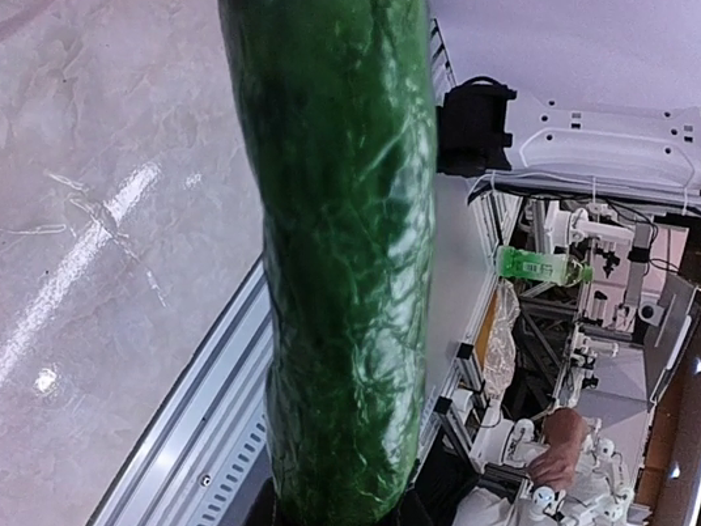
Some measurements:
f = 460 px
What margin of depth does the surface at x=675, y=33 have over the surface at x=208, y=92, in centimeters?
12.2
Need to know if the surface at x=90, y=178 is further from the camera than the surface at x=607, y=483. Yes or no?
no
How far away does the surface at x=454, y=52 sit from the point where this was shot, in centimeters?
61.9
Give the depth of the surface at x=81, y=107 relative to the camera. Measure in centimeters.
22.8
